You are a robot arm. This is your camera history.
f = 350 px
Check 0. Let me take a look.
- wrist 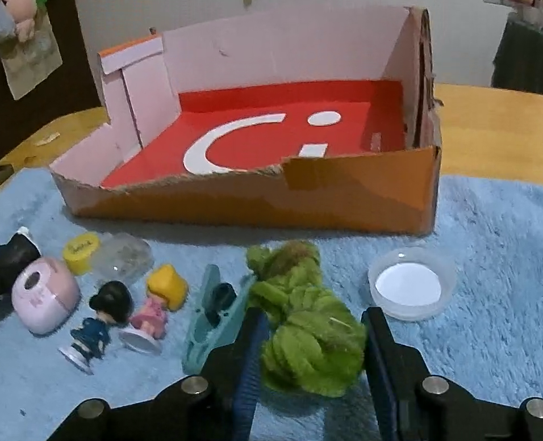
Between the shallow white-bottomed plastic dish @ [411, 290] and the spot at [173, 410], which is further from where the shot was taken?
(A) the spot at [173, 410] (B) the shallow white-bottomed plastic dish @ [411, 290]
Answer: (B)
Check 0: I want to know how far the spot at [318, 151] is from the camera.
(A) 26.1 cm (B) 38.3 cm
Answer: (A)
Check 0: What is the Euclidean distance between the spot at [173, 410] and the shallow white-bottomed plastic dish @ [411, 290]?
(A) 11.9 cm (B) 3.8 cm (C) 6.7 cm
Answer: (A)
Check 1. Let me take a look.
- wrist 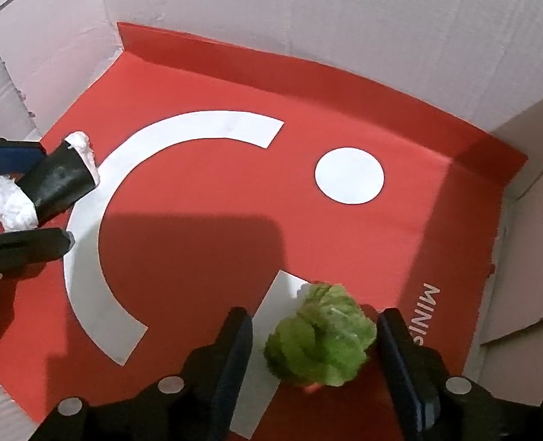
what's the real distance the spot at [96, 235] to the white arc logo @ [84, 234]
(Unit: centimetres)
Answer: 0.7 cm
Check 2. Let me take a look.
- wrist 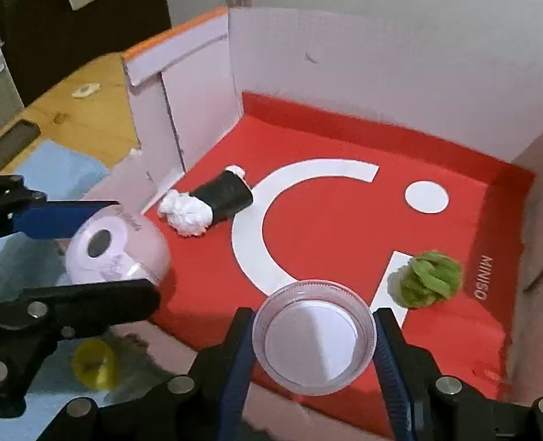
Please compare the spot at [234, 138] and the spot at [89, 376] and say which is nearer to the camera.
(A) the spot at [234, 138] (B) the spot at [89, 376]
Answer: (B)
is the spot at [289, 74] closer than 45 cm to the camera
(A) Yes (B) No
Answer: (A)
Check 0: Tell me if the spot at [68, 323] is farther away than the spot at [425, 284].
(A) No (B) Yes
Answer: (B)
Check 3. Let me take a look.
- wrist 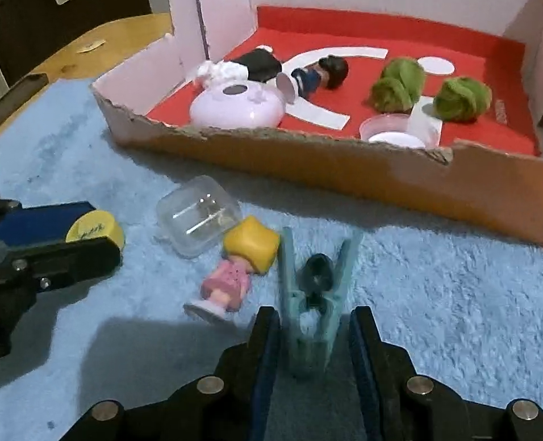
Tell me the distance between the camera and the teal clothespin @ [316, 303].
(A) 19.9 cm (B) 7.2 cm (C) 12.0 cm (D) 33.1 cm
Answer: (C)
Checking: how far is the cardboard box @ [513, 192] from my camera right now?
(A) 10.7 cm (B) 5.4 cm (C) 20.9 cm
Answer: (A)
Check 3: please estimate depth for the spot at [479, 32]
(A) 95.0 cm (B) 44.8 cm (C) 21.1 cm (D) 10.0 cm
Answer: (C)
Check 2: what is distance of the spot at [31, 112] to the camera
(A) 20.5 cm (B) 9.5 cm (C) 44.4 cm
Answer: (C)
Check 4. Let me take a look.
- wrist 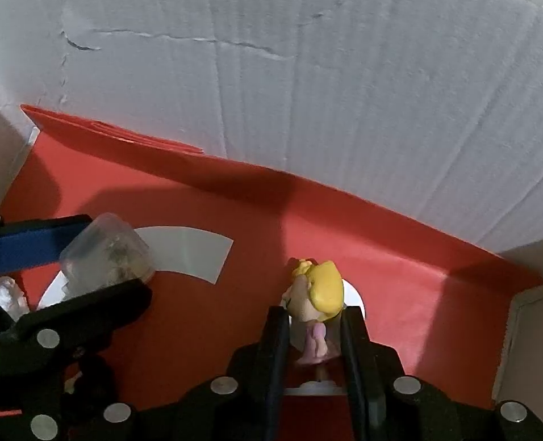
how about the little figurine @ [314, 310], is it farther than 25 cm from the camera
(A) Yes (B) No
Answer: (B)
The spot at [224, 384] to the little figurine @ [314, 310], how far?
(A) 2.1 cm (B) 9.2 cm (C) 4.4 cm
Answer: (C)
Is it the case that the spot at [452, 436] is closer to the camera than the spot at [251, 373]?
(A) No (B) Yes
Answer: (B)
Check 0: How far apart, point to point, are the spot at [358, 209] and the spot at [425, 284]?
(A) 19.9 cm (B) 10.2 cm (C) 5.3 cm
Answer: (C)
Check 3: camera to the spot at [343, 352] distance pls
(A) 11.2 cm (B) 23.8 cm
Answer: (A)
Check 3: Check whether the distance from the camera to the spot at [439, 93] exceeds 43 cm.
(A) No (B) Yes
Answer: (A)
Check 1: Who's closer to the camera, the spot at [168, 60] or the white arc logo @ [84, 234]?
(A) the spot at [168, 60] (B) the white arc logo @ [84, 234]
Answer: (B)
